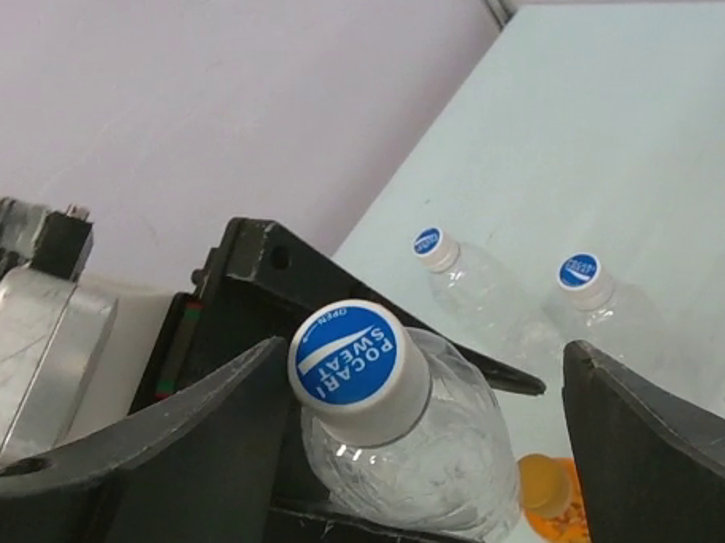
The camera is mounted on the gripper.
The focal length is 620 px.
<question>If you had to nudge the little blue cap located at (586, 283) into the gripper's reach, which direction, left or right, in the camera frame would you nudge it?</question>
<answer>Left</answer>
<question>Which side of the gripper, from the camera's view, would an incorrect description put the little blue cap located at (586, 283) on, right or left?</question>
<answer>Left</answer>
